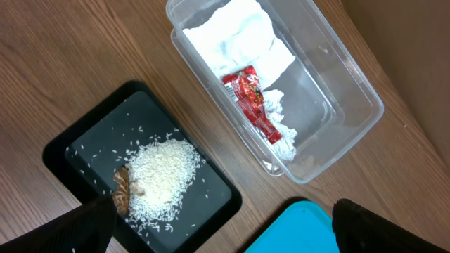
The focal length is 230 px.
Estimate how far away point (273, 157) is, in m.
0.340
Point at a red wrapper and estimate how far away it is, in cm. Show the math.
Pixel: (241, 83)
Edge pixels: (237, 72), (263, 133)
Span in the image = √((263 − 237)² + (133 − 72)²) = 66 px
Real span ≈ 10.9 cm
Distance from the camera = focal length × real span ÷ span in the image = 230 × 10.9 ÷ 66 = 38.0 cm
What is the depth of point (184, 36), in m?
0.326
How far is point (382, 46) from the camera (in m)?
0.447
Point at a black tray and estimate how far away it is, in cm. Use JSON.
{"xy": [131, 109], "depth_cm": 38.3}
